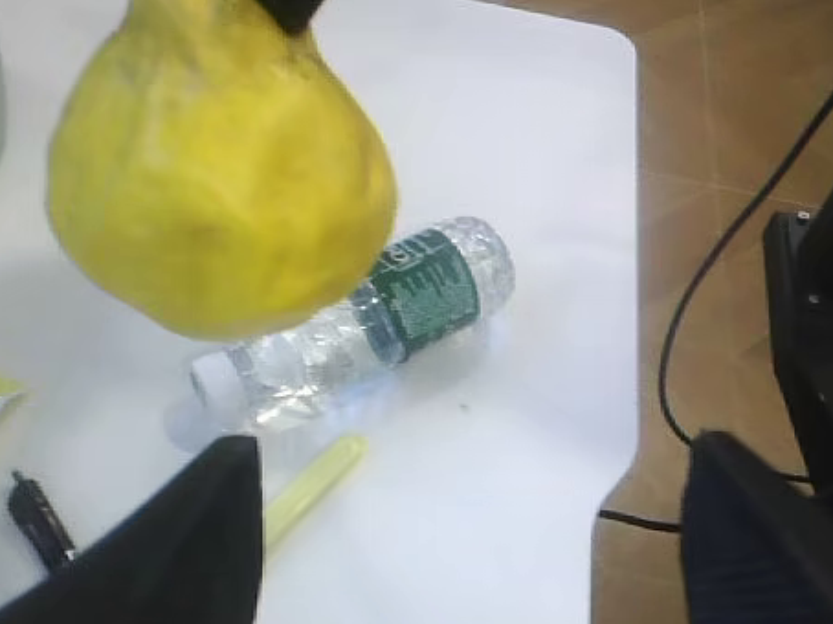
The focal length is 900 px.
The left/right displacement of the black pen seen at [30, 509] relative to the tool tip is 20 cm left.
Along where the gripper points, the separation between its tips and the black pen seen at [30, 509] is 24 cm.
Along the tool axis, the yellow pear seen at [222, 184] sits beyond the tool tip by 4 cm.
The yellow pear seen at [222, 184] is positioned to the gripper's left.
